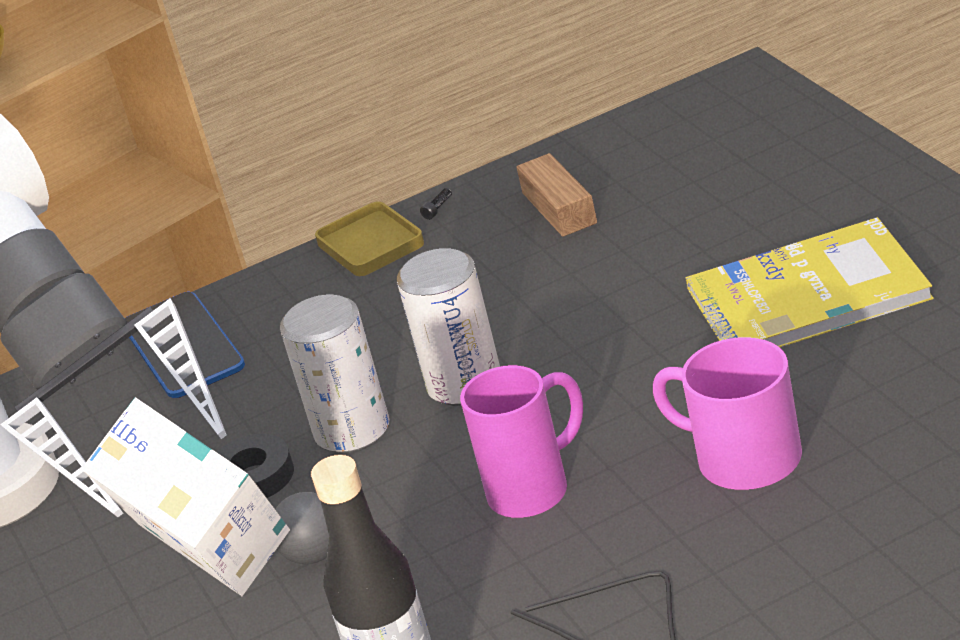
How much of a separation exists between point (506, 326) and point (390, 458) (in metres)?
0.193

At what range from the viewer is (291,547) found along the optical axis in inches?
69.46

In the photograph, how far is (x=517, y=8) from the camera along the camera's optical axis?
448.1 centimetres

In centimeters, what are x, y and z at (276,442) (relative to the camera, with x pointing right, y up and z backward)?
(-17.1, -10.3, -190.7)

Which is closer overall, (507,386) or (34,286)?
(34,286)

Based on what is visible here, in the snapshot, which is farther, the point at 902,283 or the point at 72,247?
the point at 72,247

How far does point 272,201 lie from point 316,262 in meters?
1.900

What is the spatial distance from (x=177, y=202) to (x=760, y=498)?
1429mm

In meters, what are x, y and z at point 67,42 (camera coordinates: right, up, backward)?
(-0.517, 0.348, -2.849)

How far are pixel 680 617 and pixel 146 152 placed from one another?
1.662 meters

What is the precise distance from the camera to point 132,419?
153.3cm

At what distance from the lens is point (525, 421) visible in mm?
1740

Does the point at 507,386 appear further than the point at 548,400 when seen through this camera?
No

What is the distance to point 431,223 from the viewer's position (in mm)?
2185

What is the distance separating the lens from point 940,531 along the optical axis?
1673 mm

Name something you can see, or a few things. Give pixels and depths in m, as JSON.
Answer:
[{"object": "book", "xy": [810, 286], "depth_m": 1.942}, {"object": "tray", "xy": [369, 238], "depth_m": 2.180}]

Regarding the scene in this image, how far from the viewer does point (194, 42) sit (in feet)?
15.290

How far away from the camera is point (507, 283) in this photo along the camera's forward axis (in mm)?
2070
